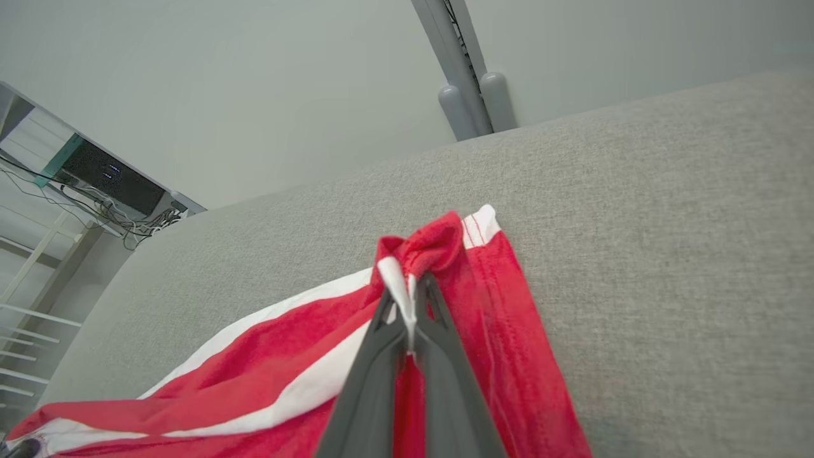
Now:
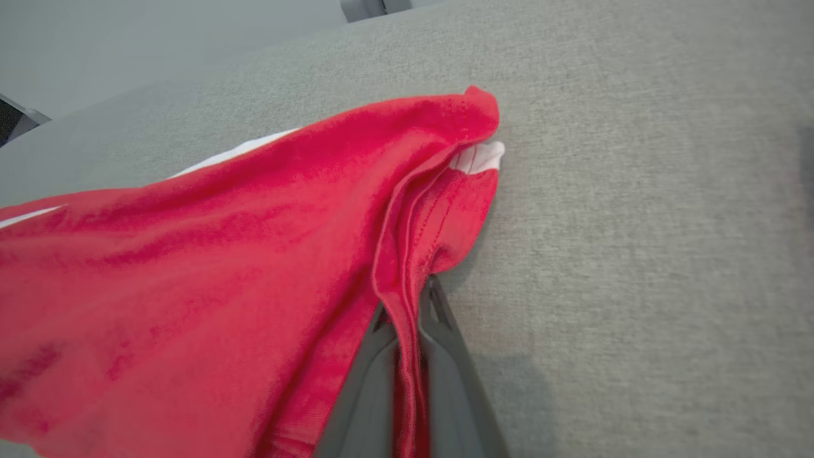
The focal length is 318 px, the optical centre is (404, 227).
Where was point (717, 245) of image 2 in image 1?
out of view
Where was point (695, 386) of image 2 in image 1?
out of view
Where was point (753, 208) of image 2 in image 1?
out of view
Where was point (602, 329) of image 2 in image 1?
out of view
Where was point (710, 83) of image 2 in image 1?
out of view
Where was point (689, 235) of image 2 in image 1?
out of view
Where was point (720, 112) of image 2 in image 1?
out of view
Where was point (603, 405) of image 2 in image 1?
out of view
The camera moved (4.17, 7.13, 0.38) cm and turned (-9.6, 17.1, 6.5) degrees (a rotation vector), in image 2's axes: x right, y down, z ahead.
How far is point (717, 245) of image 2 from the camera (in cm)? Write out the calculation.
Match in image 1: out of view, so can't triangulate
Depth ≈ 10.5 cm
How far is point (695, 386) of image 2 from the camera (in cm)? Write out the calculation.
Match in image 1: out of view, so can't triangulate
Depth ≈ 9.1 cm
